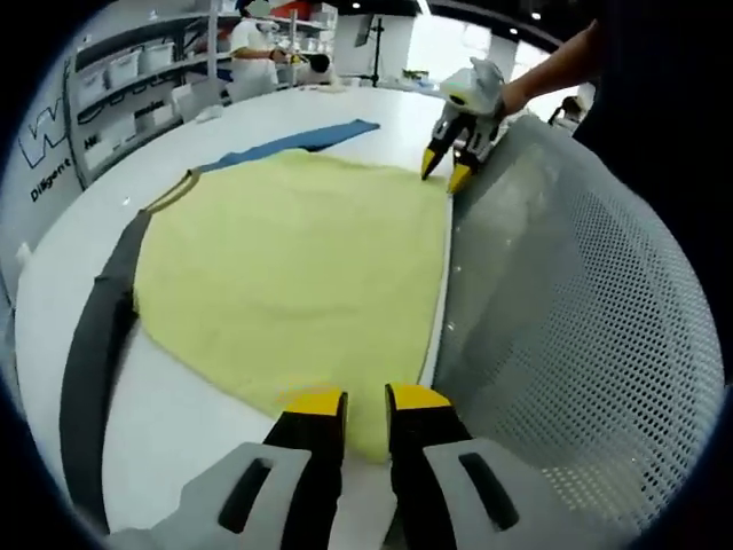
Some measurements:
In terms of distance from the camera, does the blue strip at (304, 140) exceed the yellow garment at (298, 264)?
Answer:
yes
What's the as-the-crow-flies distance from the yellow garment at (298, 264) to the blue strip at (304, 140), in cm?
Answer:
35.9cm
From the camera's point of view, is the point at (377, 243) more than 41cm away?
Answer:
no
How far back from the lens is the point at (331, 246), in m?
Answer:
0.229m
